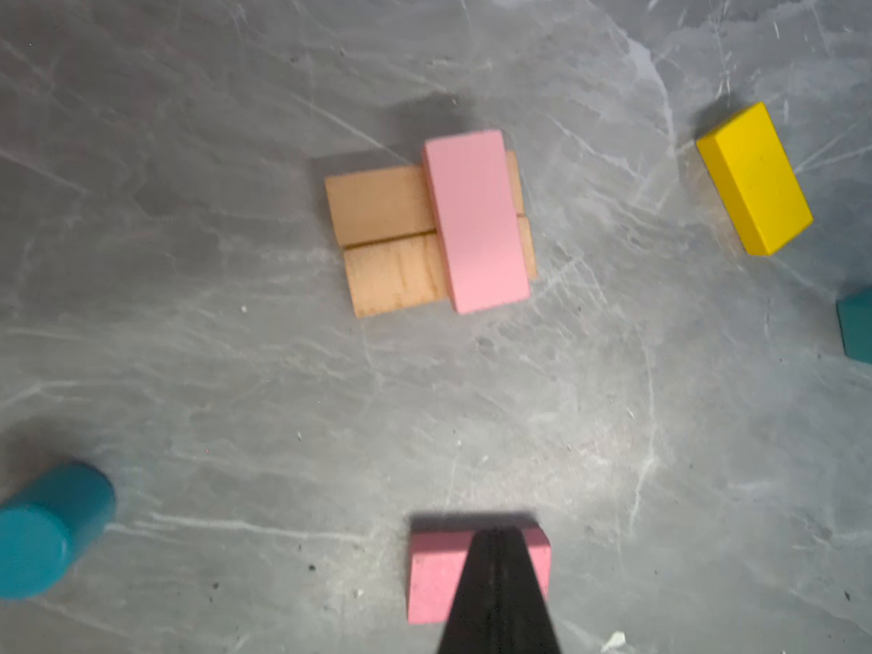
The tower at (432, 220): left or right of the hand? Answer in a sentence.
For alignment with the tower at (432, 220), the direction of travel is left.
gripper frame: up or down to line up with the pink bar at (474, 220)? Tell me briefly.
You'd move up.
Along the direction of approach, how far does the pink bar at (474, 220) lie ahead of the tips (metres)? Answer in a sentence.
For the fingertips to be even with the pink bar at (474, 220), the arm must advance 0.105 metres.
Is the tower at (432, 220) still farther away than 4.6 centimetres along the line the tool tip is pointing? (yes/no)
Yes
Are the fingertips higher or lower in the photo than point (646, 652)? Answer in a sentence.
In the photo, the fingertips appear higher than point (646, 652).
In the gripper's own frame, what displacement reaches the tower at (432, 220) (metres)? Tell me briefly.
Move 0.024 metres left, 0.025 metres up and 0.116 metres forward.
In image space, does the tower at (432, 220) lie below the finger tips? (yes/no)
No.
